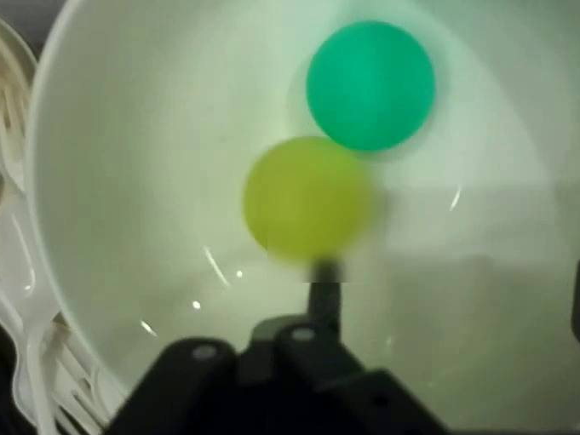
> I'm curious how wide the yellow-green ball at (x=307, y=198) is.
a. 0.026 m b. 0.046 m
b.
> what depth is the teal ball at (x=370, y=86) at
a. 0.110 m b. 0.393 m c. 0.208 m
c.
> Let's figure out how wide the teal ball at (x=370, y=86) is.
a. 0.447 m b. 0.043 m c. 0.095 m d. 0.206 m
b.
